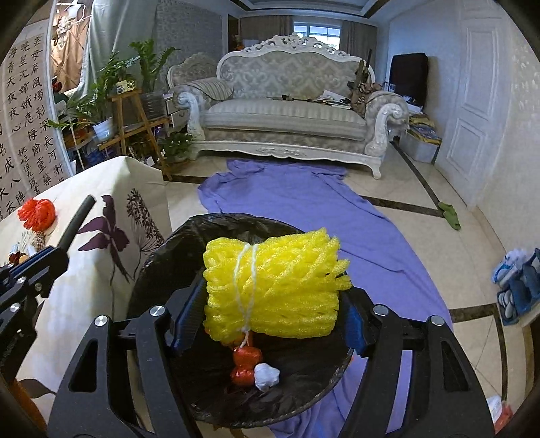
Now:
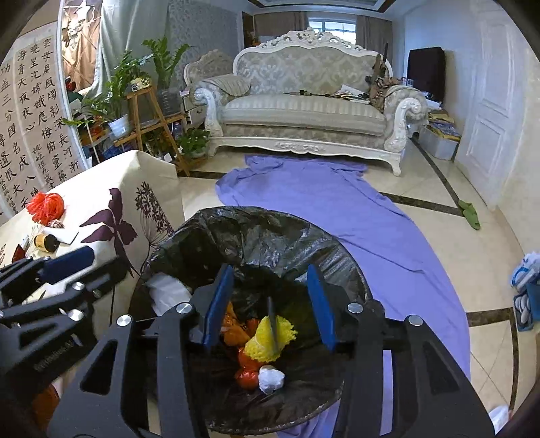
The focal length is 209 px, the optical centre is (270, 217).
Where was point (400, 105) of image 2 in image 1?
[381, 110]
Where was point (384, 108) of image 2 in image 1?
[365, 114]
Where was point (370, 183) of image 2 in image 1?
[350, 187]
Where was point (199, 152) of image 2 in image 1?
[182, 157]
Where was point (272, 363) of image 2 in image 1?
[267, 361]
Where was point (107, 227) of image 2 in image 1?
[103, 235]
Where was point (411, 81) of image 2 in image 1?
[393, 85]
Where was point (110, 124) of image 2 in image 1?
[95, 126]
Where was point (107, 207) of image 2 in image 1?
[102, 215]
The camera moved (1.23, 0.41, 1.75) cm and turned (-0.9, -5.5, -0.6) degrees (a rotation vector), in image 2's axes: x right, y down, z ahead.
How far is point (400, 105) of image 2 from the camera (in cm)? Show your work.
In image 1: (381, 110)
Lens distortion: too large to triangulate
Estimated depth ~ 108.7 cm
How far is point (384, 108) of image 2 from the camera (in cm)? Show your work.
In image 1: (365, 114)
Lens distortion: too large to triangulate
Estimated depth ~ 119.5 cm
